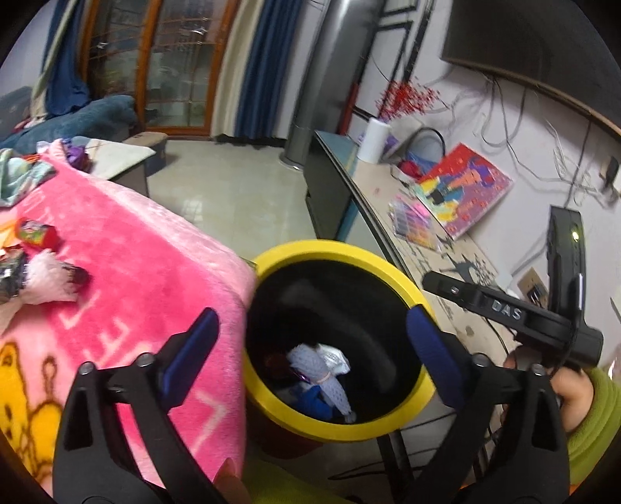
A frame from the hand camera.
Out of the surface at <122, 170> and the surface at <477, 229>, closest to the camera is the surface at <122, 170>.
The distance separating the surface at <477, 229> and the surface at <293, 183> is roughly 120 cm.
The surface at <122, 170> lies at a distance from the surface at <170, 135> of about 163 cm.
Looking through the camera, the surface at <506, 334> is about 40 cm away.
From the lens, the surface at <364, 357> is about 39 cm away.
In this image, the depth of the surface at <223, 411> is roughly 13 cm.
A straight line from the surface at <364, 357> to the surface at <506, 334> would be 37 cm long.
The distance between the lens and the surface at <293, 183> is 159 cm.
